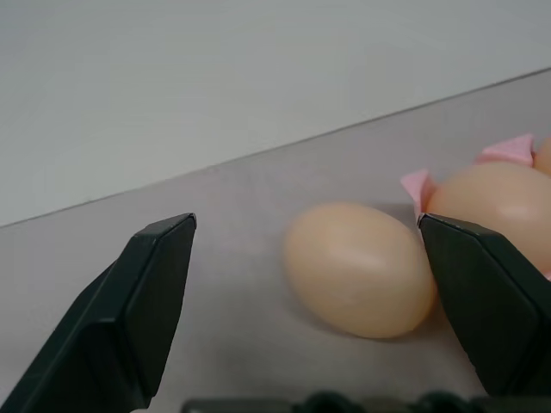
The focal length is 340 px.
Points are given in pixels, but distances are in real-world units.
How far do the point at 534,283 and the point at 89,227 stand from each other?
5.54 inches

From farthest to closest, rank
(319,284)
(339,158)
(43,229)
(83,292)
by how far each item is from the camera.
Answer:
(339,158)
(43,229)
(319,284)
(83,292)

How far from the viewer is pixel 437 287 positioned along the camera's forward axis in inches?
3.54

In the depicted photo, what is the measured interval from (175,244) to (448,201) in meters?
0.085

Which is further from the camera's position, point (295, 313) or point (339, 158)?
point (339, 158)

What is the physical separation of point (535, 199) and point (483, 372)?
0.051 m

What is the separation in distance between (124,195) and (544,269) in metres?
0.146

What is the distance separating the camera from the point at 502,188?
0.319ft

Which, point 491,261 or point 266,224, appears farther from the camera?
point 266,224

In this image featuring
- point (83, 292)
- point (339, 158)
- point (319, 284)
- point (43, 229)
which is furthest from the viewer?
point (339, 158)

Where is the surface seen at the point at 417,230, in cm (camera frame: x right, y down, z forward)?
(5.4, 0.8, 13.0)

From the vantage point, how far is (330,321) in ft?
0.311

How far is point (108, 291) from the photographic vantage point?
0.062m

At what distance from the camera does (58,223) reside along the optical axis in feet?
0.439

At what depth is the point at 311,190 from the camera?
0.145m

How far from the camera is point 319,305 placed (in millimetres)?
92

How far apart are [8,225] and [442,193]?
0.163 meters

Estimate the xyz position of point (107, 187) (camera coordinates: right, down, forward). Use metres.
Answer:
(-0.072, -0.009, 0.145)

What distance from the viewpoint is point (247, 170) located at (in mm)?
152

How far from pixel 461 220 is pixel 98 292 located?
90 mm

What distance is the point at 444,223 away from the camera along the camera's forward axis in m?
0.090

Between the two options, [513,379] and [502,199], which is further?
[502,199]

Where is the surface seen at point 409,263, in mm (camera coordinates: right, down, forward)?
(36, 15, 91)
